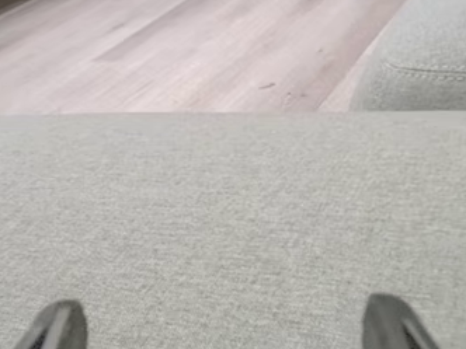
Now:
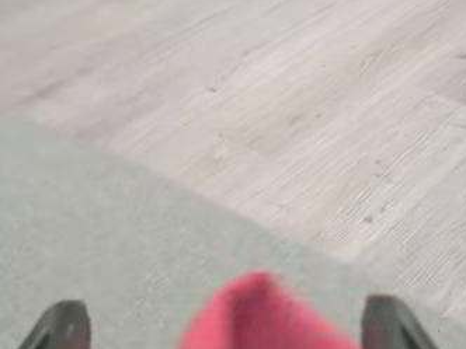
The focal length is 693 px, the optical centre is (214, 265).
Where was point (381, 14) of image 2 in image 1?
[192, 77]
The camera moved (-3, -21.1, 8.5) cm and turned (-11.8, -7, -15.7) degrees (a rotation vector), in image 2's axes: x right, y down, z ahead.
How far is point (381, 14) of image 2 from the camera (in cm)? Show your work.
Same point in image 1: (192, 77)
Lens distortion: small
Corrected for the turn = (192, 77) rotated by (11.8, 7, 15.7) degrees = (355, -75)
Disparity in y = -75 - 14 = -89 px
Pixels from centre = -75 - 265 = -340 px
Depth = (focal length * move down - pixels from centre * move ahead) / disparity = (693 * (-21.1) - (-340) * 8.5) / (-89) = (-14622.3 - (-2890)) / (-89) = -11732.3 / (-89) = 131.8 cm
